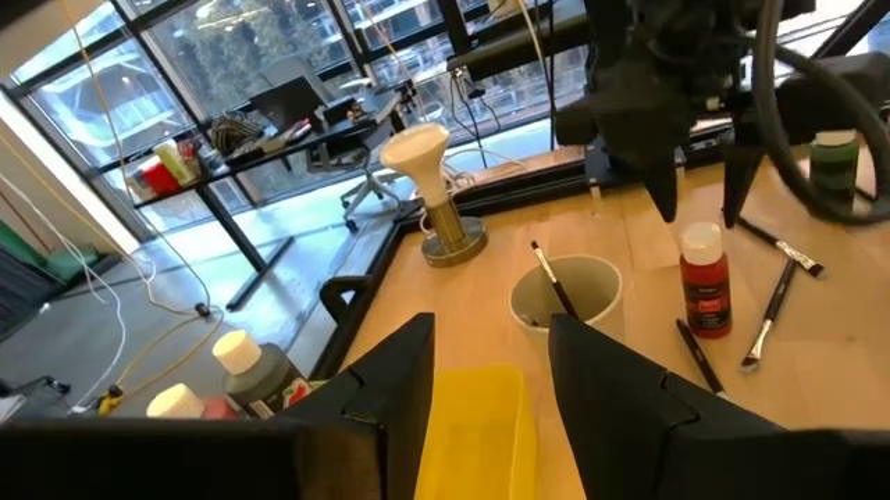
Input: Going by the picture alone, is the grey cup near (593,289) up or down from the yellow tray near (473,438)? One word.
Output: up
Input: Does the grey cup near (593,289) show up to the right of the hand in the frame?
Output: yes
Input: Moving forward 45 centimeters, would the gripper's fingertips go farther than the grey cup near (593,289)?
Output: yes
